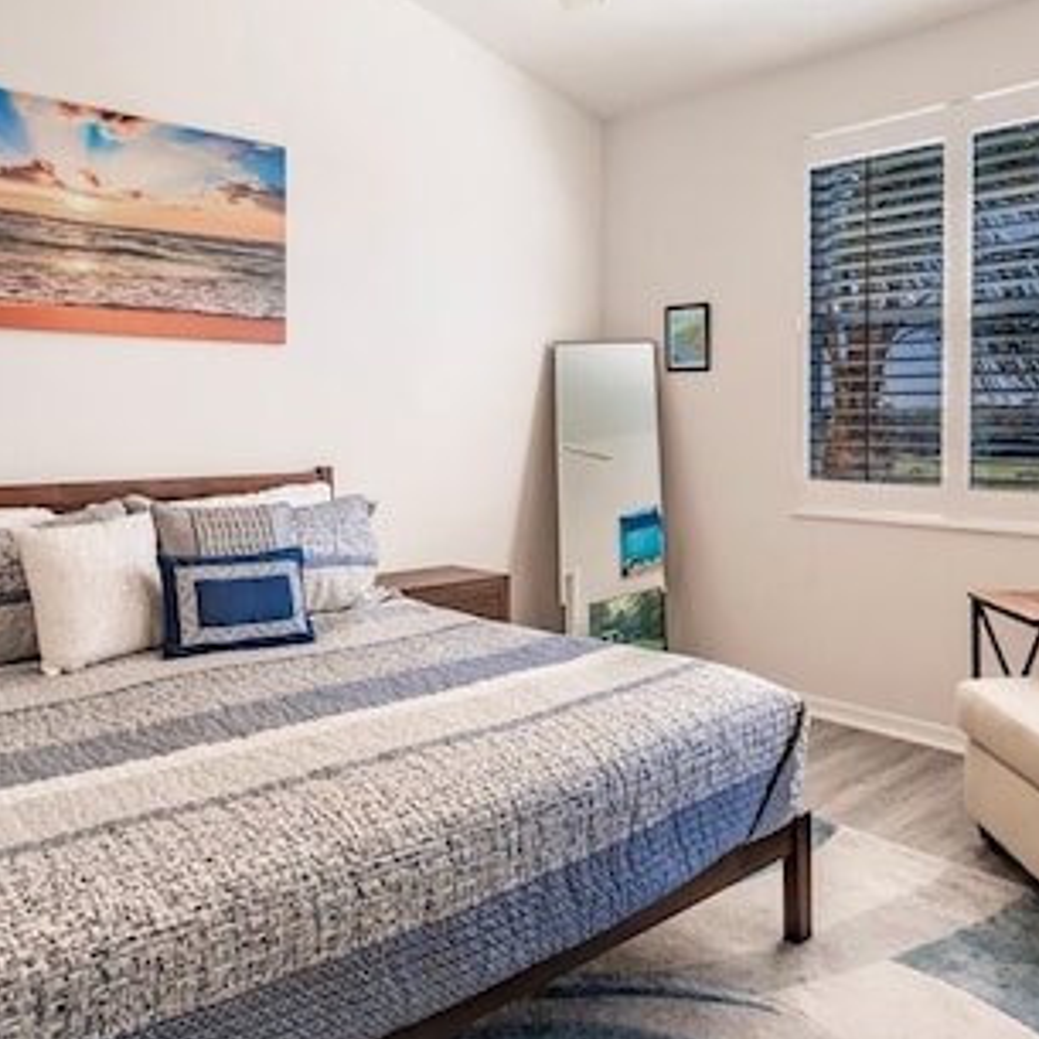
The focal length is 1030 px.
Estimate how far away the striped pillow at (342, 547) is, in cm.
330.7
